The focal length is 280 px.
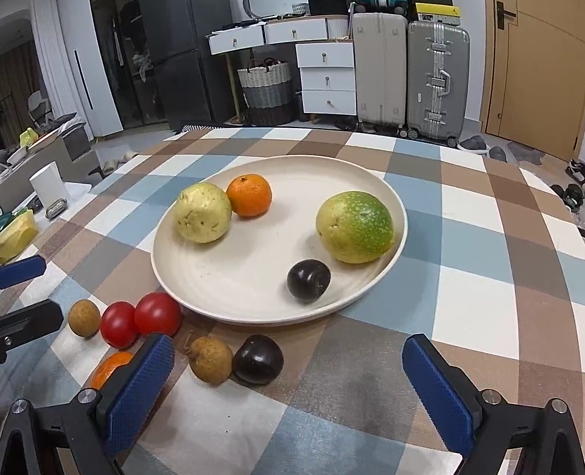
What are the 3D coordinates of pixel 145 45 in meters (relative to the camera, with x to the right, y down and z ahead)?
(-1.263, -1.724, 1.782)

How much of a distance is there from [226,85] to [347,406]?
2301 millimetres

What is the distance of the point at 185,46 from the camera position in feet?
5.324

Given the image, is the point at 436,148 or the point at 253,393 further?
the point at 436,148

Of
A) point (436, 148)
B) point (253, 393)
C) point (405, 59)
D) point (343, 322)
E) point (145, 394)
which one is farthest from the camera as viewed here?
point (405, 59)

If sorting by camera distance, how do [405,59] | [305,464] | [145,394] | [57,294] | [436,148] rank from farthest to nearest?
[405,59], [436,148], [57,294], [305,464], [145,394]

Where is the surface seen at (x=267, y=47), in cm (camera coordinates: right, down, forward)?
(-17.5, -141.0, 172.4)

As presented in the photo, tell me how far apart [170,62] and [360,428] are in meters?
2.429

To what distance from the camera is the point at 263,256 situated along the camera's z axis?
8.32 inches

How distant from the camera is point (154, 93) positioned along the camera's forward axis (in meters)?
2.126

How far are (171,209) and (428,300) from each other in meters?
0.220

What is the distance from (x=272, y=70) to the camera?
5.379ft

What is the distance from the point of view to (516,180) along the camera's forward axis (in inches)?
10.94

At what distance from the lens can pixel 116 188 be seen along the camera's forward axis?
365mm

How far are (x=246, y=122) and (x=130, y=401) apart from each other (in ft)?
7.055

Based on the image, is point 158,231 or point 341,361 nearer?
point 341,361

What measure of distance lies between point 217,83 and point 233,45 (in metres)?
0.374

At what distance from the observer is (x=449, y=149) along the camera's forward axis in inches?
13.68

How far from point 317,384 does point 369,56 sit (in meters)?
1.699

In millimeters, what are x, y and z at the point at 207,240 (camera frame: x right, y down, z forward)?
(-67, 2, 214)

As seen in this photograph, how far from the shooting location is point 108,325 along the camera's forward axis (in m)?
0.144

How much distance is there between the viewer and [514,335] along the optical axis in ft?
0.450

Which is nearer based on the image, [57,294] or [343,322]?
[343,322]
